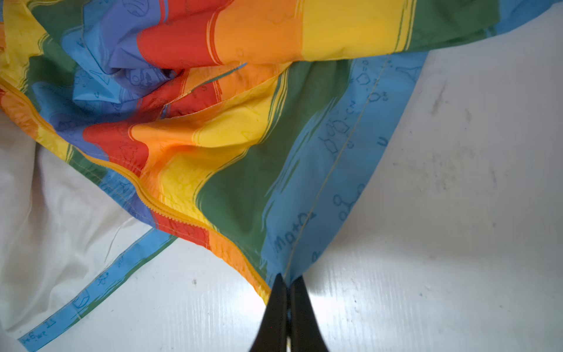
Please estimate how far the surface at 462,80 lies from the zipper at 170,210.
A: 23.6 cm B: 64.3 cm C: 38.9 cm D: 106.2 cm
A
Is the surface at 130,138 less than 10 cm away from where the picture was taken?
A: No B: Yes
A
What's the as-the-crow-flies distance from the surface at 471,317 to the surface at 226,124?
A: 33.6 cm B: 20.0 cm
B
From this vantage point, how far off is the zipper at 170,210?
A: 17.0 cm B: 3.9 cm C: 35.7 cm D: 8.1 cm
A
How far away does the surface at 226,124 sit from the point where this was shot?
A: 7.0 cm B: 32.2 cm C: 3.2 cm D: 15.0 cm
D
